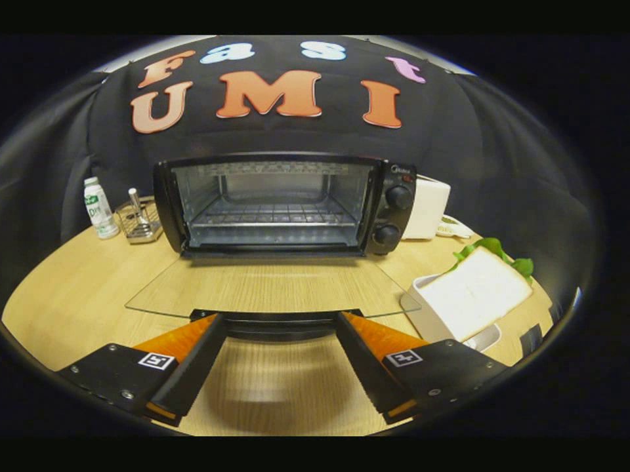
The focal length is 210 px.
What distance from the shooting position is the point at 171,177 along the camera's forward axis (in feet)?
0.784

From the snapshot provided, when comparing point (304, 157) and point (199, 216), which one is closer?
point (304, 157)

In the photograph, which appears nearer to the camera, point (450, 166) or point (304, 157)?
point (304, 157)

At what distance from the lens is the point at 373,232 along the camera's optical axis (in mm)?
322

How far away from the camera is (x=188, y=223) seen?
29.4 centimetres

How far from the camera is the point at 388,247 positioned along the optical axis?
0.340 meters

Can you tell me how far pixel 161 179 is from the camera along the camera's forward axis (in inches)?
9.13

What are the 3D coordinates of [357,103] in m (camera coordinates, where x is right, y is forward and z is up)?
(0.190, 0.664, 0.577)

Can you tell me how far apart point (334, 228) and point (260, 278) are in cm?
15.6

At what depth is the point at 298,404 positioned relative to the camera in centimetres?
12.2

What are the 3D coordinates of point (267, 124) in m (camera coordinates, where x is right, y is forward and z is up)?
(-0.155, 0.673, 0.469)

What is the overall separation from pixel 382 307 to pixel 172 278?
0.949 feet

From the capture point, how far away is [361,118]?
0.698 meters

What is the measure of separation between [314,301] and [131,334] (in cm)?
22.3

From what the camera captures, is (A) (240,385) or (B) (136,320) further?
(B) (136,320)

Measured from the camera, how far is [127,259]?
271 mm

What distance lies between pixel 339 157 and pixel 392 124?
67.3 centimetres
